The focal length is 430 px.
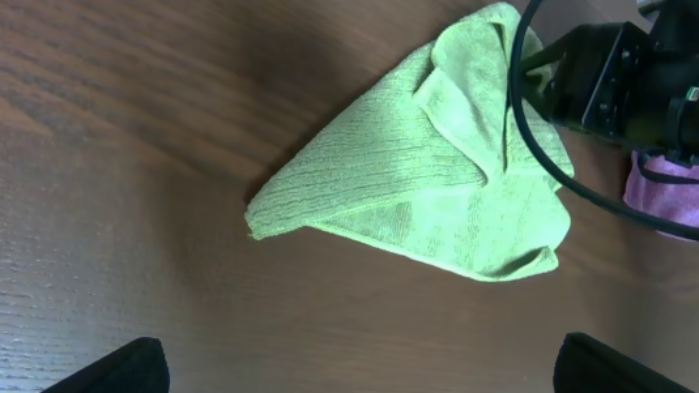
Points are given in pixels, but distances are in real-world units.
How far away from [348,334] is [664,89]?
0.242 m

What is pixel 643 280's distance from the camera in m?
0.458

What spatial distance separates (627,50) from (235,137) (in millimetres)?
244

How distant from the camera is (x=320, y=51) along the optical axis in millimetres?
297

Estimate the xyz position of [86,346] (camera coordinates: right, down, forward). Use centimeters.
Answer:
(-13.2, 7.6, 21.1)

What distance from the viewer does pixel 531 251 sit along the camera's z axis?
359 millimetres

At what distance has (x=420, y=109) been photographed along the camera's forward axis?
31.0cm

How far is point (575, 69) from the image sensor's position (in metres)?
0.269

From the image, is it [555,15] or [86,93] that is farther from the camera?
[555,15]

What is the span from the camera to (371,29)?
0.320 metres

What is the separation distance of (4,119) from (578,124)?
315mm

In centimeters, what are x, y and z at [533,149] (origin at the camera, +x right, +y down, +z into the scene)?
(14.7, -3.7, 33.7)

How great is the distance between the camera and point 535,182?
0.356 m

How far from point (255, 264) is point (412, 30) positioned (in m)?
0.219

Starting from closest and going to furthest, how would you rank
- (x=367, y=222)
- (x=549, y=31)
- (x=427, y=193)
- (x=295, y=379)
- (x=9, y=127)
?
(x=9, y=127) → (x=295, y=379) → (x=367, y=222) → (x=427, y=193) → (x=549, y=31)

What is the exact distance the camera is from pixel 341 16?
30.8 cm

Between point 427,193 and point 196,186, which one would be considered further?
point 427,193

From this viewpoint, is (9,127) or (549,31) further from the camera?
(549,31)

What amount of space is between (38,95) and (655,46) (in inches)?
13.99

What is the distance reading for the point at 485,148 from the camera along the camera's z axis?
328 millimetres

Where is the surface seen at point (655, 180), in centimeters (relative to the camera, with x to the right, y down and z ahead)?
(33.8, -1.7, 46.2)

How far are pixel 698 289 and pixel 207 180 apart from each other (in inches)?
23.37

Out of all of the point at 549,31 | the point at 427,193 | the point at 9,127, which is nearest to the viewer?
the point at 9,127
